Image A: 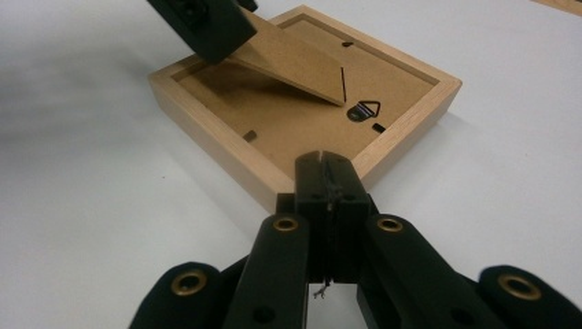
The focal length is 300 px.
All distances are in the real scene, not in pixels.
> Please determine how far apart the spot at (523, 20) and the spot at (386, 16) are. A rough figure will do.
5in
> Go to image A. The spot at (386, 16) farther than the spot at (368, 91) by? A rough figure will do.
4in
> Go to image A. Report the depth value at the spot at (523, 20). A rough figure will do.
10in
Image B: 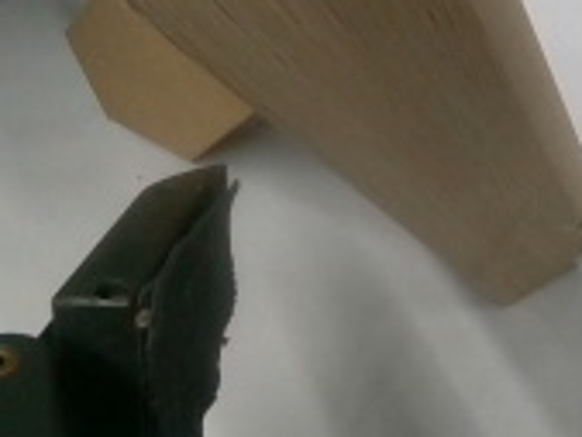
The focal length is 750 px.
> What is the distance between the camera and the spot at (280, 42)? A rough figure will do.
3in
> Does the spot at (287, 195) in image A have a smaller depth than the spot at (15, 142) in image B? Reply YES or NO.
YES
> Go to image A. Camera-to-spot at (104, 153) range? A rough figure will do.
6in
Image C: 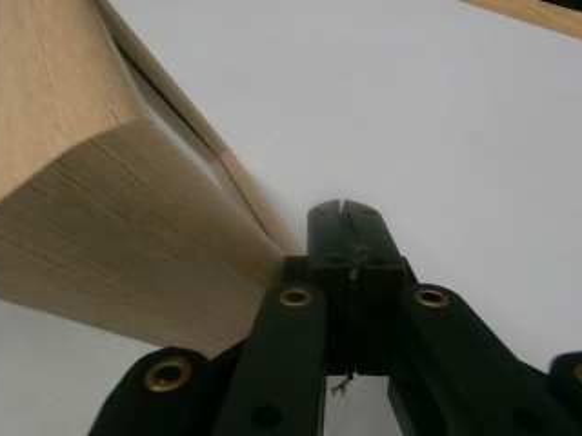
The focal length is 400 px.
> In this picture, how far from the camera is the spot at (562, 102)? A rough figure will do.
9in
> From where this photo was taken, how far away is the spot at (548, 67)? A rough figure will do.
10in
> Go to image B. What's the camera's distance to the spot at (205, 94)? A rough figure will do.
6in
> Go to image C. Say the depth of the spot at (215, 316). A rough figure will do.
4in
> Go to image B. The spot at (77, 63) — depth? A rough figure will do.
8in
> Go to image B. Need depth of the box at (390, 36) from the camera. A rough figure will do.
3in
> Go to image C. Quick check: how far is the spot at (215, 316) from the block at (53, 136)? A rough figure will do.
2in
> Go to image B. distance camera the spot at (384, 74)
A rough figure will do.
3in
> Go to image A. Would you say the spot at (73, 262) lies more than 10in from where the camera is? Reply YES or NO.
NO
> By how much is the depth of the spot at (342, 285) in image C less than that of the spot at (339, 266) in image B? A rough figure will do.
3in
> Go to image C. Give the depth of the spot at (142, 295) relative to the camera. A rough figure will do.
3in
